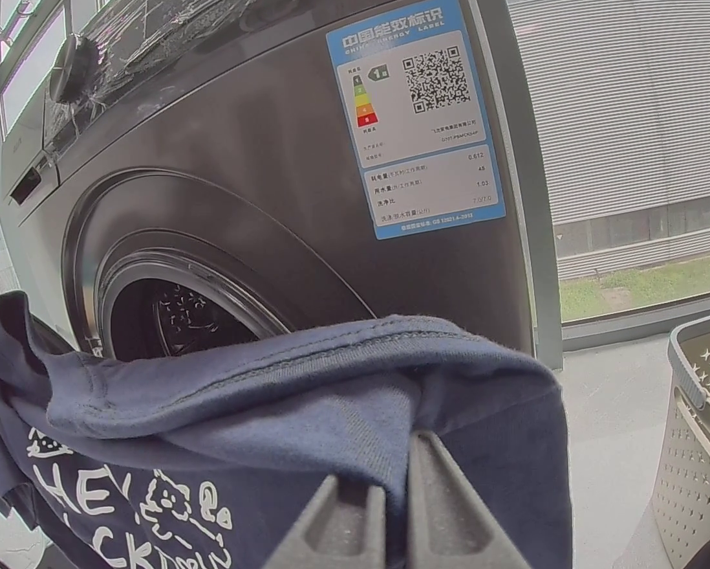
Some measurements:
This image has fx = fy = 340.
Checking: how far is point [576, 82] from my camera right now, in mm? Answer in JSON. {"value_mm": 650}
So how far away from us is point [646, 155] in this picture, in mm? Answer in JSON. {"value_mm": 663}
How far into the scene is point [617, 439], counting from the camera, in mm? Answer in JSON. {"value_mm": 562}
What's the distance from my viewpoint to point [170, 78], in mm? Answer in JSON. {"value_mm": 175}
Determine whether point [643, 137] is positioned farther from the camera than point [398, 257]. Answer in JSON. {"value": true}
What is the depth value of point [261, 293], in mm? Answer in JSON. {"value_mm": 229}
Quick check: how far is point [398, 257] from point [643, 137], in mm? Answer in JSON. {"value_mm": 952}
